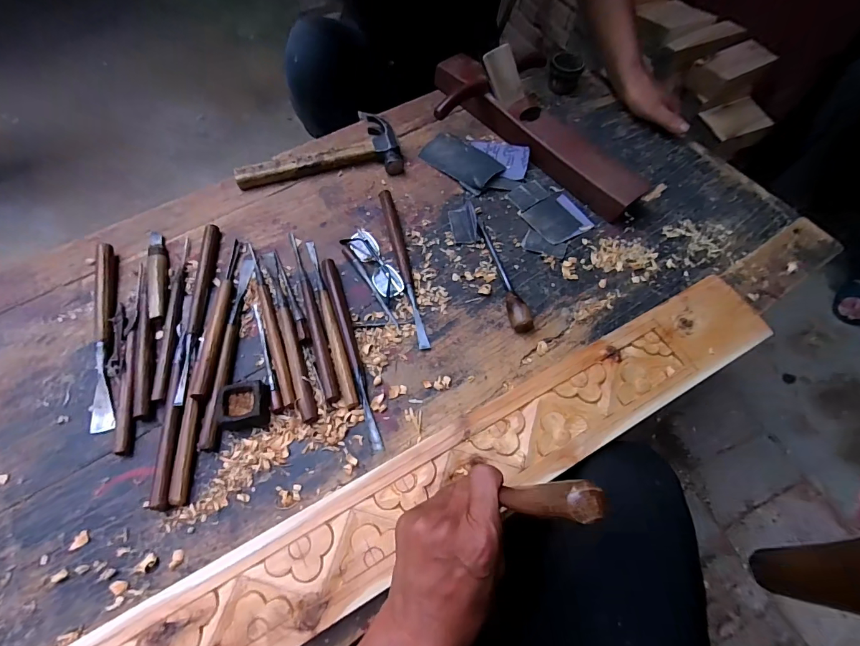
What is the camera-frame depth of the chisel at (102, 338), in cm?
50.3
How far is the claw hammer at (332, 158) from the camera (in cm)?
64.0
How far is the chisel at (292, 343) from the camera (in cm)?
50.5
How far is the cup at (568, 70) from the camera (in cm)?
71.3
